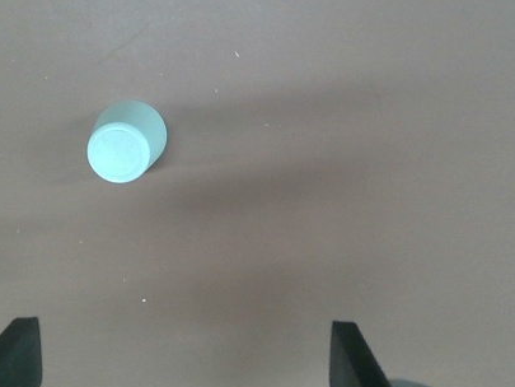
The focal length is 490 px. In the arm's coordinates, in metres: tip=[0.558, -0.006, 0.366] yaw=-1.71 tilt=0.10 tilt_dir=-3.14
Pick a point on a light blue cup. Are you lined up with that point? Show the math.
Light blue cup: pixel (127, 139)
Going straight down, the gripper lands at: (204, 135)
Gap right in the image ~ -0.066 m
Gap up in the image ~ 0.013 m
Image right, in the arm's axes = (cos(yaw), sin(yaw)) = (cos(-1.71), sin(-1.71)) = (-0.139, -0.990)
Image up, in the arm's axes = (-sin(yaw), cos(yaw)) = (0.990, -0.139)
Move = gap right * image right + gap up * image up = -0.066 * (-0.139, -0.990) + 0.013 * (0.990, -0.139) = (0.022, 0.064) m
Target = tip + move = (0.558, -0.006) + (0.022, 0.064) = (0.580, 0.058) m
Distance to move = sqrt(0.022**2 + 0.064**2) = 0.068 m
Lined up (within 0.02 m)? 0.068 >= 0.02, so no
